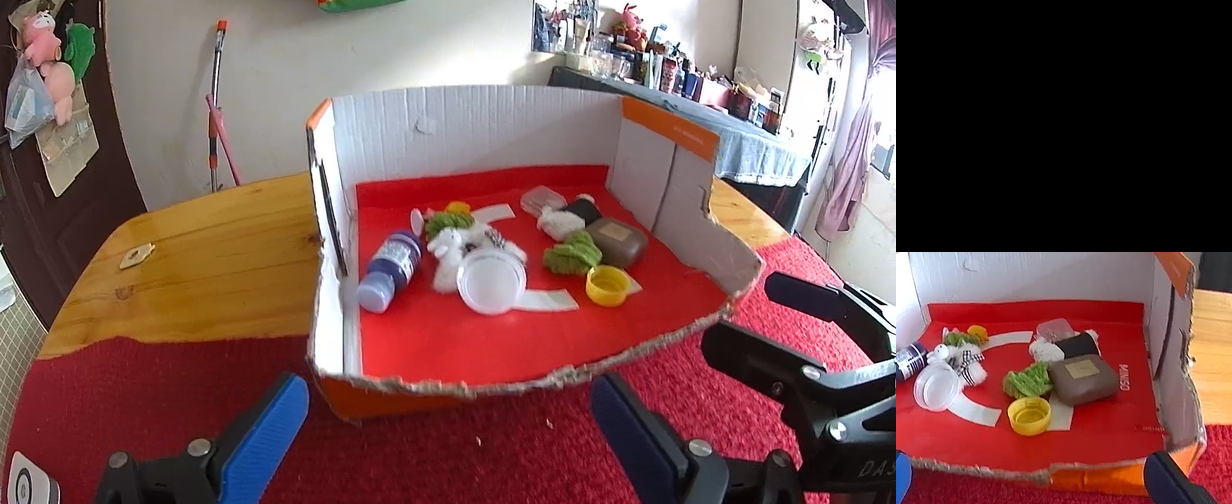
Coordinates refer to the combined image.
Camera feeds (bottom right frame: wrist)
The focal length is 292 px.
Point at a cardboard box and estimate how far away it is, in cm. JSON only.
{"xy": [1103, 480], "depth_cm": 12.6}
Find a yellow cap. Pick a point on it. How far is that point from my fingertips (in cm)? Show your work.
Where the fingertips would meet: pixel (1028, 450), depth ~ 12.9 cm
Yellow cap: pixel (1029, 415), depth ~ 21.4 cm
Forward = object depth - fingertip depth = 21.4 - 12.9 = 8.5 cm
Right of the fingertips ~ 0.1 cm
Down from the fingertips ~ -0.3 cm
Total distance = sqrt(forward**2 + right**2 + down**2) = sqrt(8.5**2 + 0.1**2 + (-0.3)**2) = 8.5 cm
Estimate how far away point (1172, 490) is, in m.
0.08
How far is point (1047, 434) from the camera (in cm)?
19.9
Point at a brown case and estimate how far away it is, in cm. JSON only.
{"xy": [1083, 381], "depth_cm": 21.2}
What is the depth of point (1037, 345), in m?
0.27
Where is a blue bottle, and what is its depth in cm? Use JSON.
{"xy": [901, 366], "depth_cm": 25.6}
